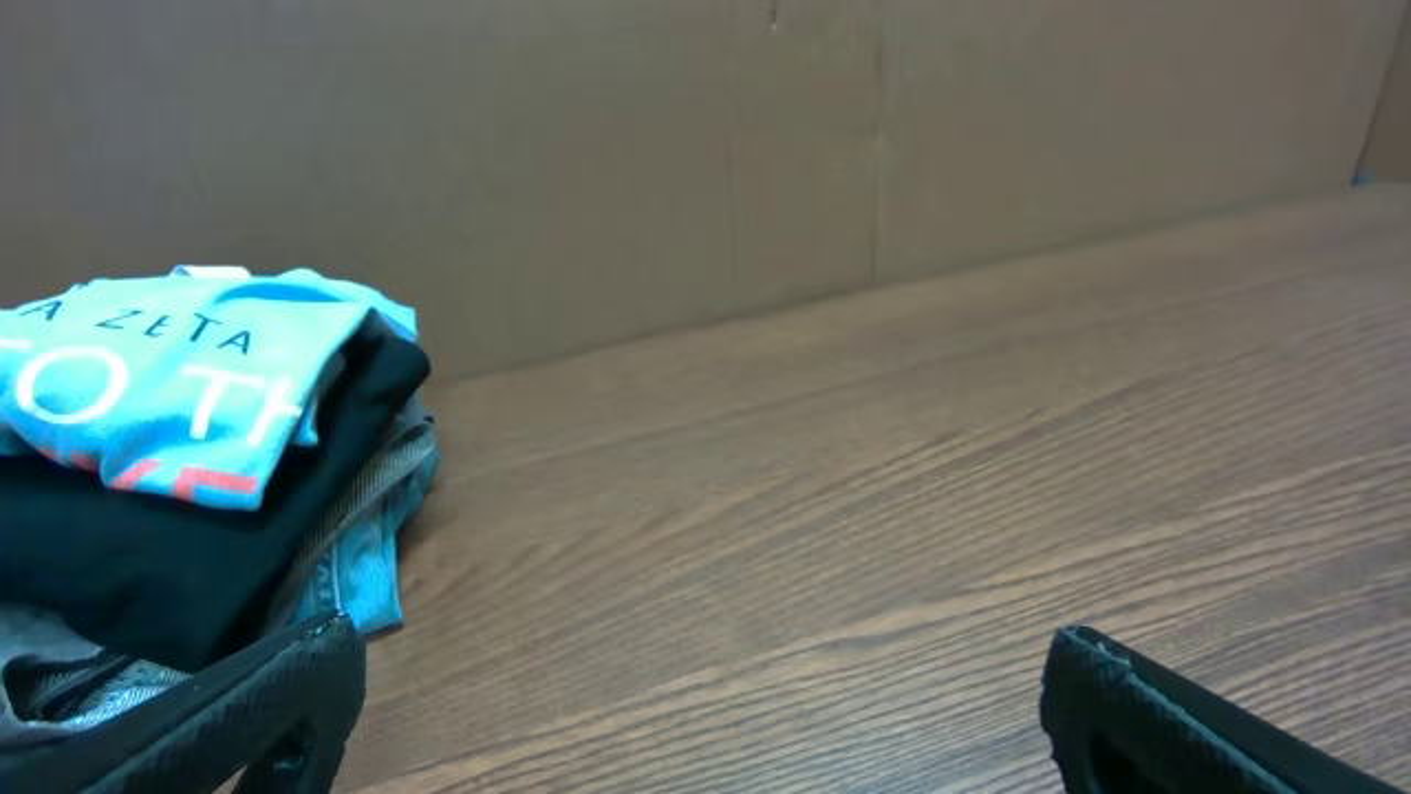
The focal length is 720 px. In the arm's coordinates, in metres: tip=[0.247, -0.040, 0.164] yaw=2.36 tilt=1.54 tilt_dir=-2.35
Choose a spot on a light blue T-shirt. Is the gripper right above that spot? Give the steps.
Light blue T-shirt: at (168, 371)
Where the gripper would land: below the image
Error right in the image ≈ -0.222 m
Error up in the image ≈ 0.191 m
Image right, in the arm's axes = (cos(yaw), sin(yaw)) = (cos(2.36), sin(2.36)) = (-0.710, 0.704)
Image up, in the arm's axes = (-sin(yaw), cos(yaw)) = (-0.704, -0.710)
Move = error right × image right + error up × image up = -0.222 × (-0.710, 0.704) + 0.191 × (-0.704, -0.710) = (0.023, -0.292) m
Goal = tip + move = (0.247, -0.040) + (0.023, -0.292) = (0.270, -0.332) m
Length of the move = √(0.023² + (-0.292)²) = 0.293 m
Lined up (within 0.02 m)? 0.293 ≥ 0.02, so no
